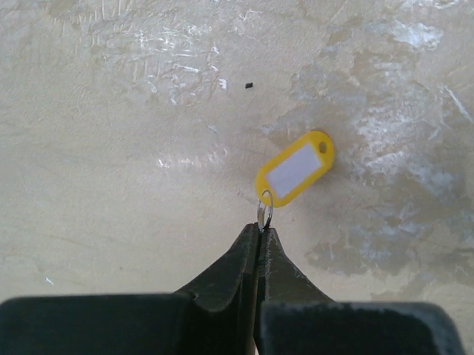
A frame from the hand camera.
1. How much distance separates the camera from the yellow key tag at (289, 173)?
14.9 cm
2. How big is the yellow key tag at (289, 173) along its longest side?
4.7 cm
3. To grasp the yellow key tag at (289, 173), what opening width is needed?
2.1 cm
